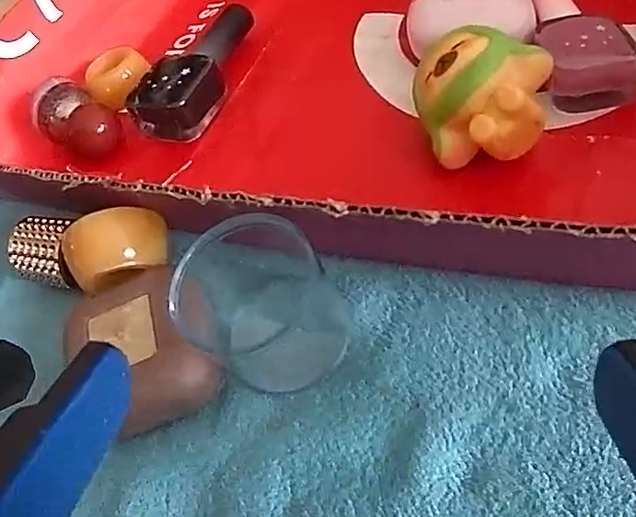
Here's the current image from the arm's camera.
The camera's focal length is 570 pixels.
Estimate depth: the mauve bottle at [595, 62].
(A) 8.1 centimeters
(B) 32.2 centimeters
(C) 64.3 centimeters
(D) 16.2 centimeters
(D) 16.2 centimeters
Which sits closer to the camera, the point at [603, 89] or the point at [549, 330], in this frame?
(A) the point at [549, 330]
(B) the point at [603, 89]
(A) the point at [549, 330]
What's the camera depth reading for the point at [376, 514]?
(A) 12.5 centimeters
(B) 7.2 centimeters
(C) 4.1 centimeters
(A) 12.5 centimeters
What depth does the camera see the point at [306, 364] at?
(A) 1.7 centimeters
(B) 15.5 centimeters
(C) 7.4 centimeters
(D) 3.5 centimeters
(B) 15.5 centimeters
